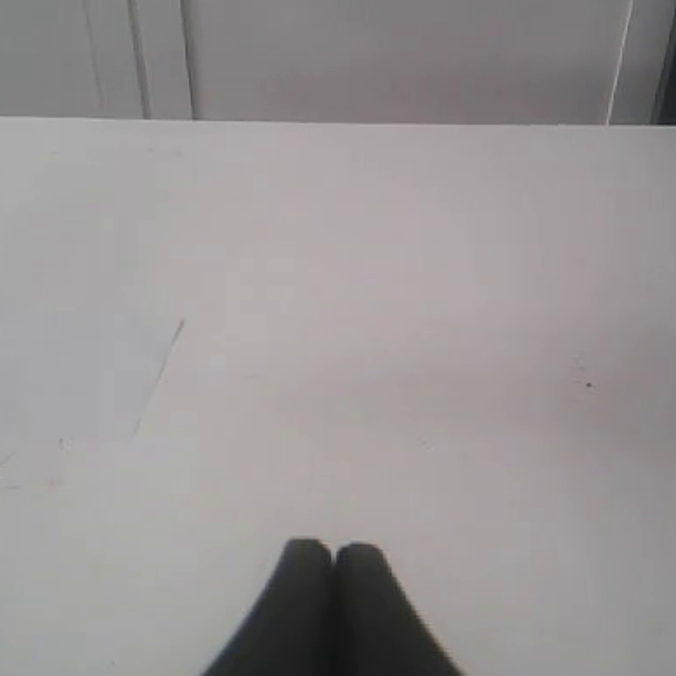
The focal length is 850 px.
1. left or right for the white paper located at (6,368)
Left
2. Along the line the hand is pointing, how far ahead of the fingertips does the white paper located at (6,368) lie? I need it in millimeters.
326 millimeters
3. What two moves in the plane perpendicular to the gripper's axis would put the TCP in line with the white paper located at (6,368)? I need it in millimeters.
Left by 169 millimeters / down by 82 millimeters
